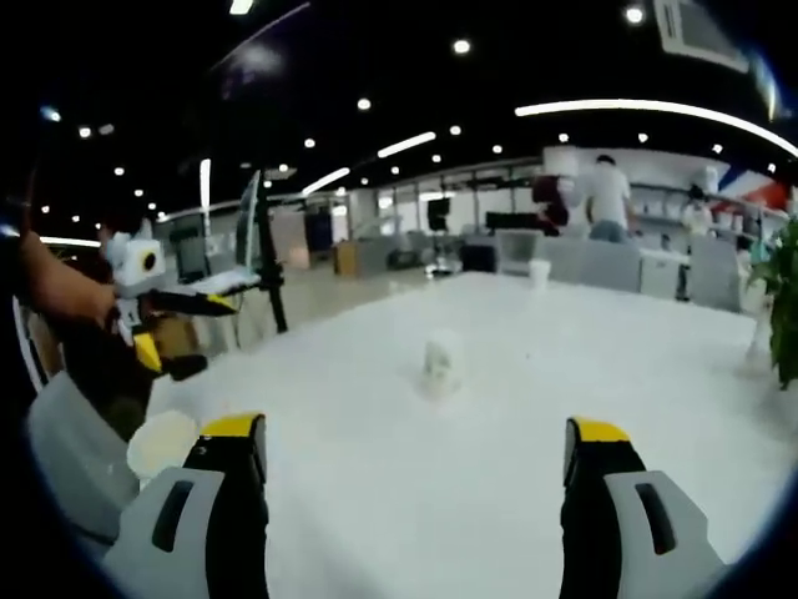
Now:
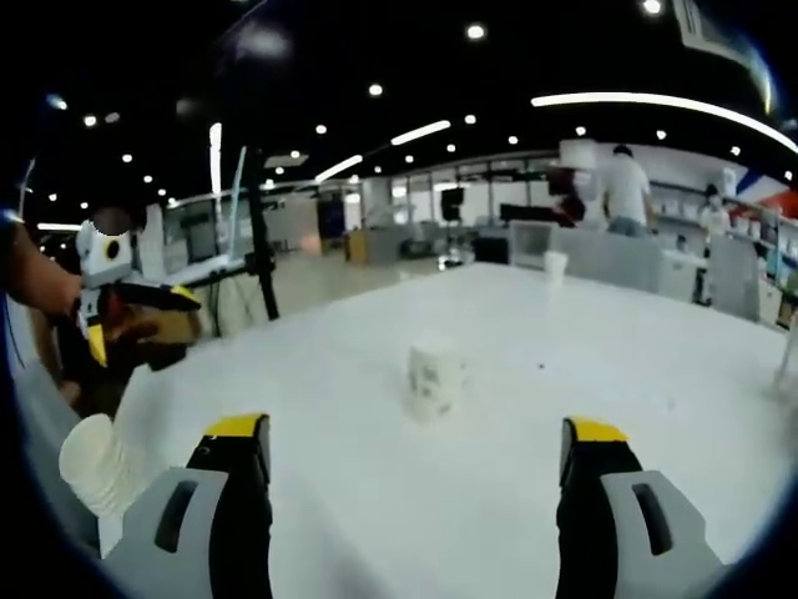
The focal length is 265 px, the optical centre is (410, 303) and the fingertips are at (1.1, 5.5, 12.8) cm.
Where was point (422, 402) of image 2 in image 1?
[422, 406]
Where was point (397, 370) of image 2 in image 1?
[399, 375]
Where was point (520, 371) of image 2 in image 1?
[512, 372]
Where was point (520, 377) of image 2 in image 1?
[513, 378]
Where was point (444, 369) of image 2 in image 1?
[443, 374]
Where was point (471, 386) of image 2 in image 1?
[468, 388]
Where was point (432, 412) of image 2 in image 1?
[431, 415]
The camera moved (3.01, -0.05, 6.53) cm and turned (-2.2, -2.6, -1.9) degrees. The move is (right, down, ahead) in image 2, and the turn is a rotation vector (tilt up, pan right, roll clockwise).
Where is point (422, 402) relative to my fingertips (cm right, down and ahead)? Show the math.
In image 1: (422, 406)
Lens distortion: small
Without the rotation = (422, 406) rotated by (2.2, 2.6, 1.9) degrees = (431, 395)
Parallax in x = 431 − 422 = 9 px, too small to triangulate
Depth ≈ 24.6 cm
Right of the camera ≈ 1.1 cm
Down from the camera ≈ 9.7 cm
Offset = (right, down, depth) − fingertips = (1.1, 9.7, 24.6) − (1.1, 5.5, 12.8) = (0.0, 4.2, 11.8) cm
Between the fingers? no
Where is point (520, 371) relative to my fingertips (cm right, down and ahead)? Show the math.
In image 1: (512, 372)
Lens distortion: small
Without the rotation = (512, 372) rotated by (2.2, 2.6, 1.9) degrees = (523, 366)
Parallax in y = 366 − 371 = -5 px, too small to triangulate
Depth ≈ 32.0 cm
Right of the camera ≈ 14.5 cm
Down from the camera ≈ 9.0 cm
Offset = (right, down, depth) − fingertips = (14.5, 9.0, 32.0) − (1.1, 5.5, 12.8) = (13.4, 3.5, 19.2) cm
Between the fingers? no
